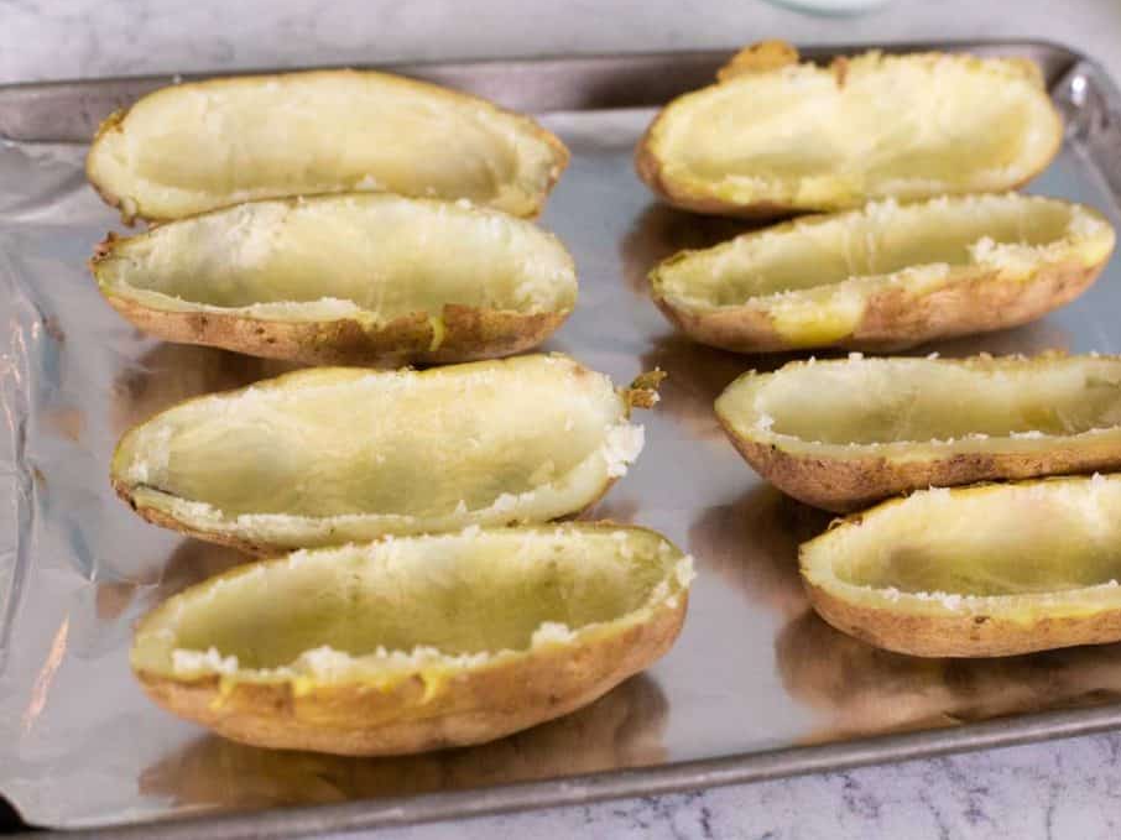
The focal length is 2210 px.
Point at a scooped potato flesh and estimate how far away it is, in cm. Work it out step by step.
Pixel: (415, 598)
Opposite edges: (137, 640), (681, 557)
Size in the image = √((681 - 137)² + (640 - 557)²) = 550 px
True size ≈ 13.1 cm
Distance from the camera = focal length × true size / size in the image = 2210 × 13.1 / 550 = 52.6 cm
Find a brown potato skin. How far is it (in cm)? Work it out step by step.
Pixel: (421, 700)
Opposite edges: (155, 700), (672, 643)
Size in the image = √((672 - 155)² + (700 - 643)²) = 520 px
True size ≈ 11.6 cm
Distance from the camera = focal length × true size / size in the image = 2210 × 11.6 / 520 = 49.3 cm
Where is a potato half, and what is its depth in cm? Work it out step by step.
Pixel: (413, 638)
Opposite edges: (136, 673), (683, 600)
Size in the image = √((683 - 136)² + (673 - 600)²) = 552 px
True size ≈ 12.7 cm
Distance from the camera = focal length × true size / size in the image = 2210 × 12.7 / 552 = 50.8 cm
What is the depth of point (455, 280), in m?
0.617
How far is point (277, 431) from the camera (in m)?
0.561
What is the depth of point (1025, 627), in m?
0.519
